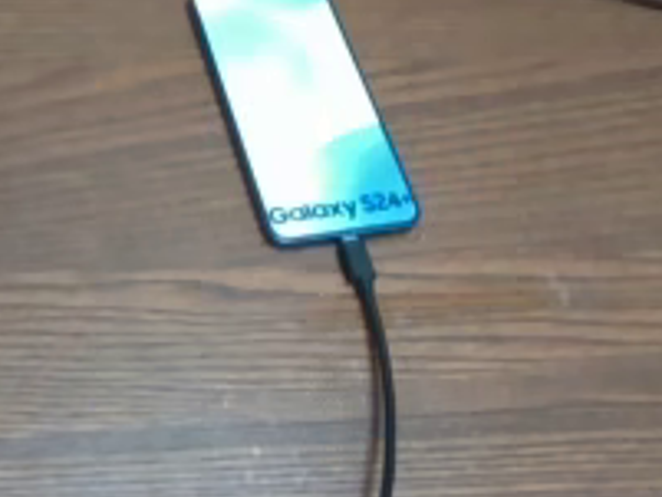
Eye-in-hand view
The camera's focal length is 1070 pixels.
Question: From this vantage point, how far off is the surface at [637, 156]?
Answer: 58.8 centimeters.

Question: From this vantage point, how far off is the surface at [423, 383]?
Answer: 48.1 centimeters.

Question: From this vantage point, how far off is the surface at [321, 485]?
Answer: 44.3 centimeters.

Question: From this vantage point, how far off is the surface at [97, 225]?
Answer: 47.3 centimeters.

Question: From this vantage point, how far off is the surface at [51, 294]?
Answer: 44.9 centimeters.

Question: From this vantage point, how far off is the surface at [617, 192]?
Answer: 57.0 centimeters.

